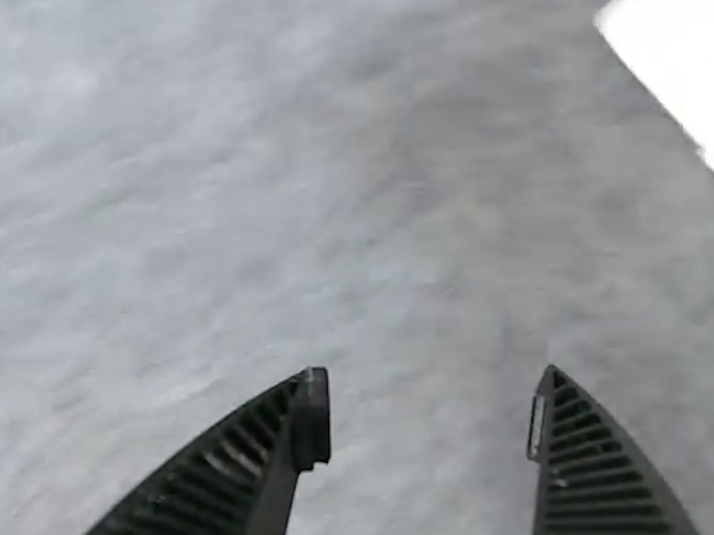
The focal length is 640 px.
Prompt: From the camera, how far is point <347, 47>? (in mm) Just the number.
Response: 190

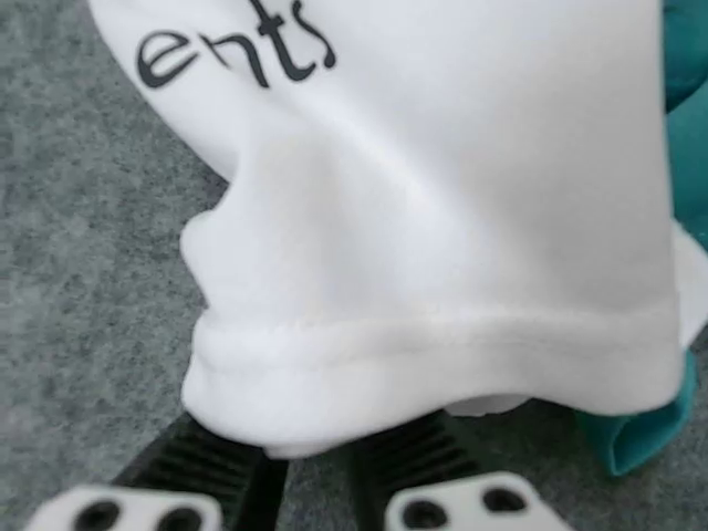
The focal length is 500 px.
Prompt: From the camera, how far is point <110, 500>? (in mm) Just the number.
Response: 95

